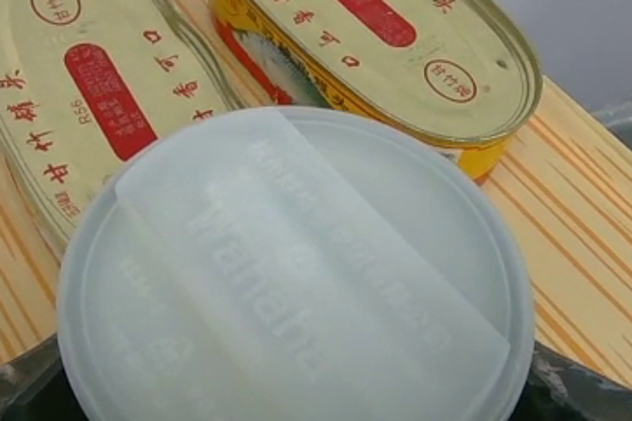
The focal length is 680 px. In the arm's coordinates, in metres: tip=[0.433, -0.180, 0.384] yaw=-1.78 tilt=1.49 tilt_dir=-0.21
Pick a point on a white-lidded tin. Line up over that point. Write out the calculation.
White-lidded tin: pixel (294, 301)
Spot straight below the gripper: (289, 308)
Gap right in the picture ~ -0.003 m
Gap up in the picture ~ -0.026 m
Picture right, in the arm's axes = (cos(yaw), sin(yaw)) = (cos(-1.78), sin(-1.78)) = (-0.208, -0.978)
Picture up, in the arm's axes = (-sin(yaw), cos(yaw)) = (0.978, -0.208)
Move = gap right * picture right + gap up * picture up = -0.003 * (-0.208, -0.978) + (-0.026) * (0.978, -0.208) = (-0.025, 0.008) m
New position = tip + move = (0.433, -0.180) + (-0.025, 0.008) = (0.408, -0.172) m
Length of the move = sqrt((-0.025)**2 + 0.008**2) = 0.026 m
Lined up already (within 0.02 m)? 0.026 >= 0.02, so no
